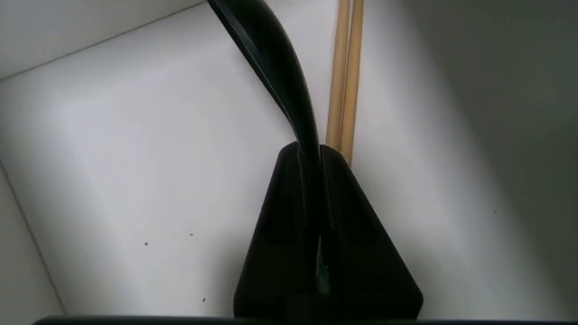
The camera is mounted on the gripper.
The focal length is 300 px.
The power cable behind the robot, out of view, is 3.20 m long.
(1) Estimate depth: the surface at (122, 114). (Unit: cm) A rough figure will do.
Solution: 14
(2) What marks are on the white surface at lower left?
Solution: A few small dark specks.
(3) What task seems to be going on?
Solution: The gripper seems to be handling a long, dark, curved object over a white surface.
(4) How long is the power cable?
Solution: 3.20 m
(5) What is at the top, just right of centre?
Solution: Two thin, light-brown sticks lying side by side, like chopsticks.
